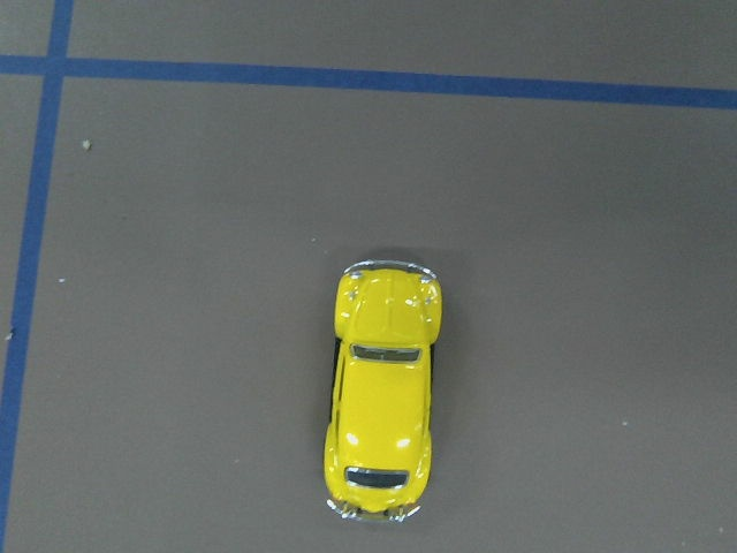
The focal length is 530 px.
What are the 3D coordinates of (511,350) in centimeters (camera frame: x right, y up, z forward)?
(7.0, -3.5, 26.0)

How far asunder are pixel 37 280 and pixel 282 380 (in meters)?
0.131

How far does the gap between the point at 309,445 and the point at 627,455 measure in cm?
15.2

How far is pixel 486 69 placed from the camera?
273 mm

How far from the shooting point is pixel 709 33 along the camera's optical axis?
0.900ft

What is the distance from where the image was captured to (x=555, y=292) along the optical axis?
0.263 metres

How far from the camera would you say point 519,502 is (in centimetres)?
25.3

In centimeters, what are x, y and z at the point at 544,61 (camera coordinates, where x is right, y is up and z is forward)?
(9.0, 11.1, 27.3)

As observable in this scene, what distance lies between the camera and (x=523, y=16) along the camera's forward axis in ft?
0.903

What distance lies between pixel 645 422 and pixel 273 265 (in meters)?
0.195

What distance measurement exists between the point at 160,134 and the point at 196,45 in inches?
1.97

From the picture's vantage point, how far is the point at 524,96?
0.891 feet

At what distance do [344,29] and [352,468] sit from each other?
8.42 inches

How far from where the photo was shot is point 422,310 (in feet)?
0.783

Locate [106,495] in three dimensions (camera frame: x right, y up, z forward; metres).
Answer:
(-0.124, -0.103, 0.252)

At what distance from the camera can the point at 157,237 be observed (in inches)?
10.45

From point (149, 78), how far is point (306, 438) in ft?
0.649

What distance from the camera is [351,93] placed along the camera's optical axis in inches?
10.73
